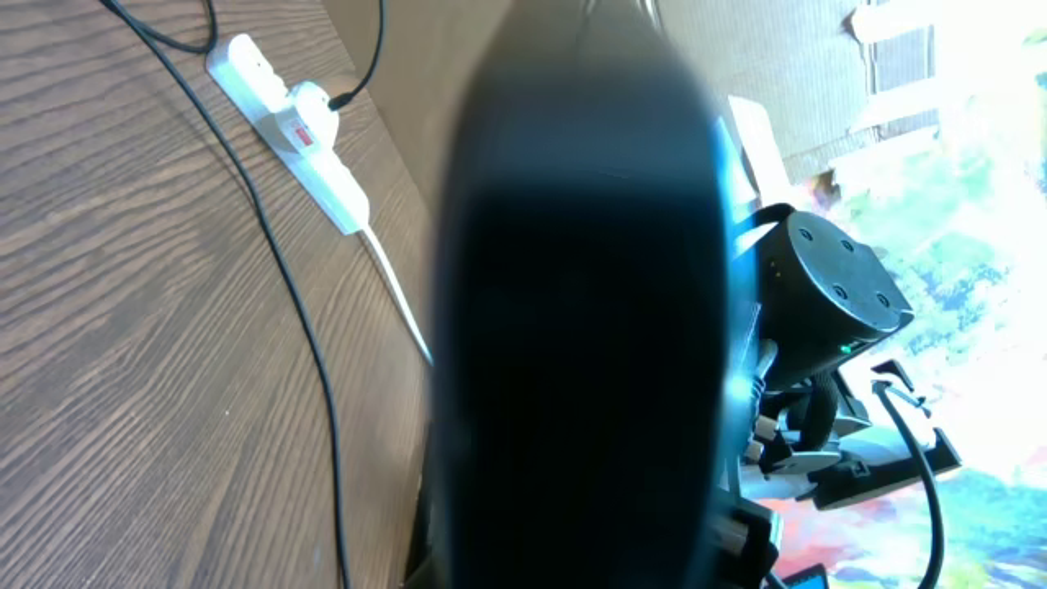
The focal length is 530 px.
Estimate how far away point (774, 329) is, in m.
0.20
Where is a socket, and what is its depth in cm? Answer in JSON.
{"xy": [288, 115], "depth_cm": 45.8}
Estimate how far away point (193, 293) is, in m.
0.34
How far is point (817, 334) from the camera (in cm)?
19.4
